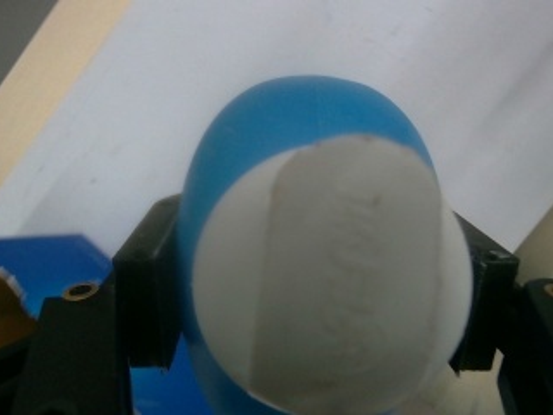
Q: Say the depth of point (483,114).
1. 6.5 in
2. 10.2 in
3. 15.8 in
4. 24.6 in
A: 3
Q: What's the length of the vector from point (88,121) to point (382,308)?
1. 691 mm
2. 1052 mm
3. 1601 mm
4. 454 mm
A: 4
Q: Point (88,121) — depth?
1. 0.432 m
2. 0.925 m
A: 1
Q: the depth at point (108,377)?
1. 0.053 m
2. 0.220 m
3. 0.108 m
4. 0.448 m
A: 1
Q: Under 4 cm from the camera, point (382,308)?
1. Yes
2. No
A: 2
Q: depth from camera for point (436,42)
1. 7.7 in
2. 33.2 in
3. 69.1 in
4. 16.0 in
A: 4
